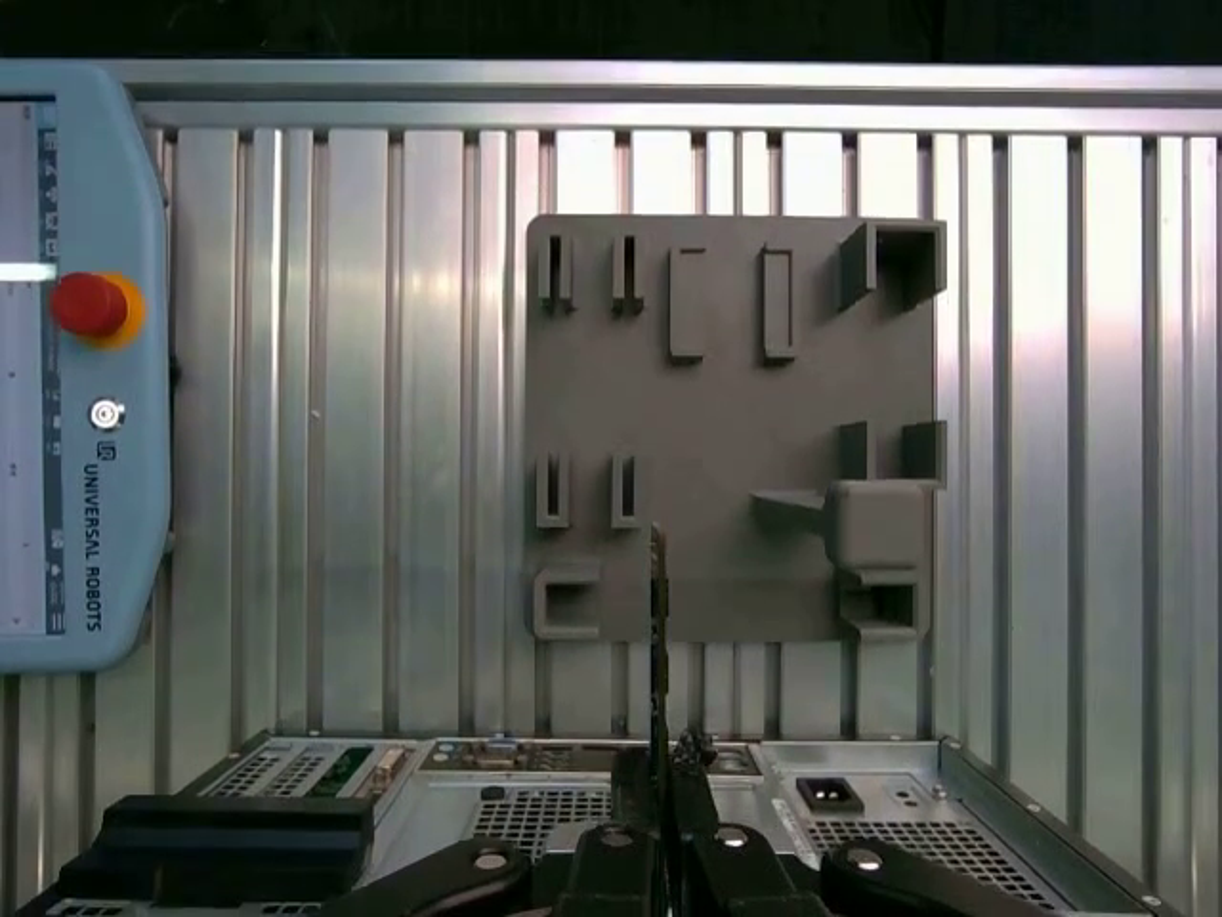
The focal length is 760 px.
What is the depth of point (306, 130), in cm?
39.1
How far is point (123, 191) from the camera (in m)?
0.357
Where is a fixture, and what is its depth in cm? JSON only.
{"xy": [728, 440], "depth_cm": 38.3}
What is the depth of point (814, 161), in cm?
39.2
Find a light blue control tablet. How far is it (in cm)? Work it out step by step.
Location: (77, 362)
Opposite edges: (85, 65), (85, 669)
Apparent size = 669 − 65 = 604 px
Actual size ≈ 28.8 cm
Distance from the camera = focal length × actual size ÷ apparent size = 760 × 28.8 ÷ 604 = 36.2 cm
